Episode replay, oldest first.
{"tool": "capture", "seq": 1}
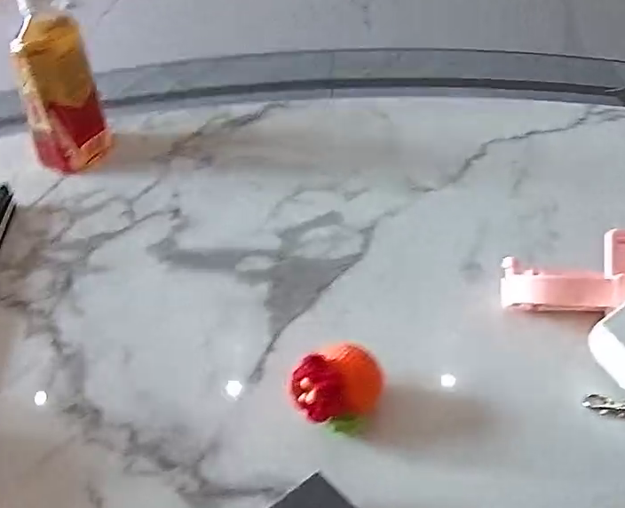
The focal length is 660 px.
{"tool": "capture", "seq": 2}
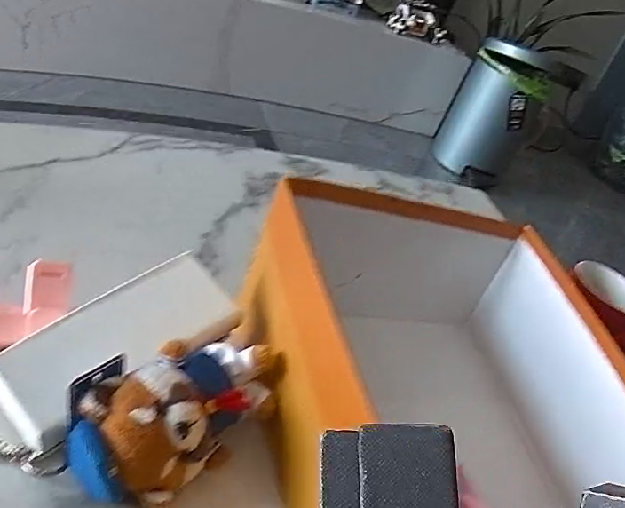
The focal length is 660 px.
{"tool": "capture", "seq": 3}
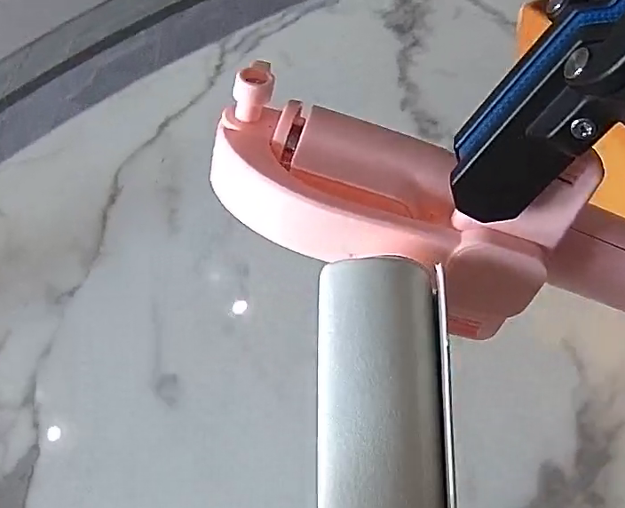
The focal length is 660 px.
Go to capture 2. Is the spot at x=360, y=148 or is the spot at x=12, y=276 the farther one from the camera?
the spot at x=360, y=148
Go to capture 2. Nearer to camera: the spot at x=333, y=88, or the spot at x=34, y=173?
the spot at x=34, y=173
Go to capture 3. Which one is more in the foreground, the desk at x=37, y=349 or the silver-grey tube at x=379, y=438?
the silver-grey tube
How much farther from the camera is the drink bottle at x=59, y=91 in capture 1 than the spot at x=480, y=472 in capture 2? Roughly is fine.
5 inches
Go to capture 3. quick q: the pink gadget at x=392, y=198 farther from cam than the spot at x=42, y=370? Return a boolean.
false
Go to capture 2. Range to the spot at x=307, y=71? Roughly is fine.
76 inches
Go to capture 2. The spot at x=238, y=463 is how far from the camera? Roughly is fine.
15 inches
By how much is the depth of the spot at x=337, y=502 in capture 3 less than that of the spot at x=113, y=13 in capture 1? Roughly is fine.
66 inches
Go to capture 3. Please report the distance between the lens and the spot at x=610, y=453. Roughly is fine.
10 inches
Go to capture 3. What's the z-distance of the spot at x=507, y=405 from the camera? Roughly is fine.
11 inches
